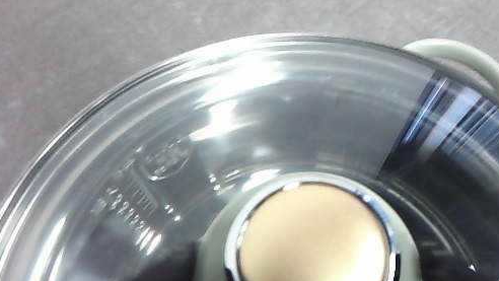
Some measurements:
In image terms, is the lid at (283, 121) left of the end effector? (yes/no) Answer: Yes.
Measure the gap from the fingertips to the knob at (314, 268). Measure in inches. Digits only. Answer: 0.5
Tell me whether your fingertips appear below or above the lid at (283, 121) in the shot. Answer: Below.
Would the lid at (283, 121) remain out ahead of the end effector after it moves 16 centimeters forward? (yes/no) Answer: No.
